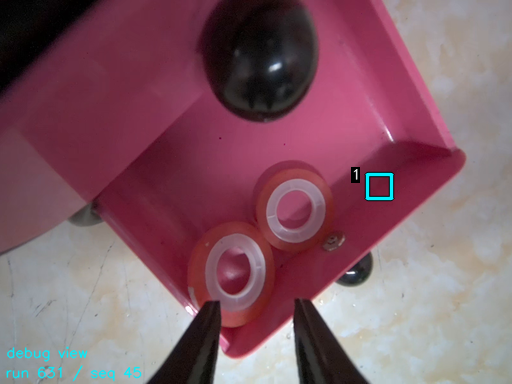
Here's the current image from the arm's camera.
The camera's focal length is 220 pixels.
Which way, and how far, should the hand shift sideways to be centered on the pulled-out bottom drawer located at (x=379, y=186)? Right by 87 millimetres.
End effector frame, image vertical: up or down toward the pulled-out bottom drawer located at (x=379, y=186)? Up.
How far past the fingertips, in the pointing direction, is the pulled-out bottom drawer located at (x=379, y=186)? About 74 millimetres.
